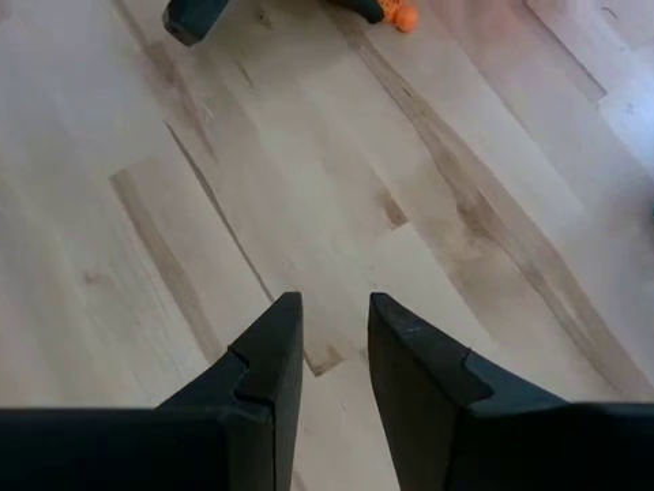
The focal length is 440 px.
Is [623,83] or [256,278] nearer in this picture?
[256,278]

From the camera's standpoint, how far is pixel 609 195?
0.841 feet

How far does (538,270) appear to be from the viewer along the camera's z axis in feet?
0.81

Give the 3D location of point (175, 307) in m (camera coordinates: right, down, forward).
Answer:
(-0.081, 0.033, 0.232)

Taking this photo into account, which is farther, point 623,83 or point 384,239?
point 623,83

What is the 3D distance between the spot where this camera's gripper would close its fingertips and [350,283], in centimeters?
13.0

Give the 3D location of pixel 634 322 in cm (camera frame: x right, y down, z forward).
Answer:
(16.1, 4.0, 24.1)

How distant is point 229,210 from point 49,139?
116mm

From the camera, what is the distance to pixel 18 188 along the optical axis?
0.795 ft

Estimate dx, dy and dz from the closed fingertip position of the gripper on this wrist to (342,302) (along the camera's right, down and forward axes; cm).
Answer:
(0.4, 1.2, 12.7)

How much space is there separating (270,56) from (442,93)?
0.10 metres

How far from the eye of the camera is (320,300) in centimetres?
23.7

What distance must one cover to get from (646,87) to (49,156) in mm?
353

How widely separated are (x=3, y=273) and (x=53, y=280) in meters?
0.03

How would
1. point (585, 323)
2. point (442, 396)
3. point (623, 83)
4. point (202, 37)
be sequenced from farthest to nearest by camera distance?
point (623, 83) → point (585, 323) → point (202, 37) → point (442, 396)

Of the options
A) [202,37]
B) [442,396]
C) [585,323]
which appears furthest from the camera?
[585,323]

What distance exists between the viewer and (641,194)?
0.26 metres

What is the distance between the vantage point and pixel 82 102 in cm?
25.5

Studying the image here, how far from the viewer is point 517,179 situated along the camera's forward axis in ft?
0.84

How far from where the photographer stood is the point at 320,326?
23.4 centimetres

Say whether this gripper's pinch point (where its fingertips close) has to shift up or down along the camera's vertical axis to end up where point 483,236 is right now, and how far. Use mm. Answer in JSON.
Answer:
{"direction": "up", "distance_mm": 23}

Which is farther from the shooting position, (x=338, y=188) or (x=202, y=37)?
(x=338, y=188)

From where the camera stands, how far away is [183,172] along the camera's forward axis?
0.25m

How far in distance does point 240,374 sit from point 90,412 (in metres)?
0.03

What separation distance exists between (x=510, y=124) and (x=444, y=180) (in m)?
0.05

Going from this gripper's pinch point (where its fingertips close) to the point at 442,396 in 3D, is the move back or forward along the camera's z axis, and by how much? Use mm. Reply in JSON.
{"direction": "back", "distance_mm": 43}

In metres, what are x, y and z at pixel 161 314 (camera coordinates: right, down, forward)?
(-0.088, 0.036, 0.231)
